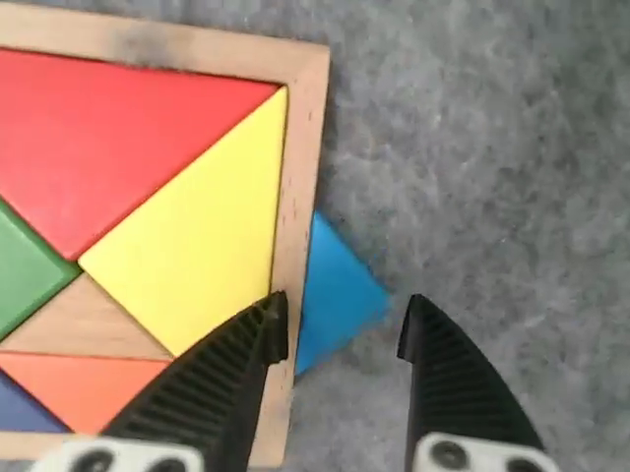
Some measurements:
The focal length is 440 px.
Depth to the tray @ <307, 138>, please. Around 11.3 centimetres.
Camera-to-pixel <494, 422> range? Around 8.3 centimetres.
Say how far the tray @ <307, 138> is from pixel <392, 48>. Around 3.3 centimetres.
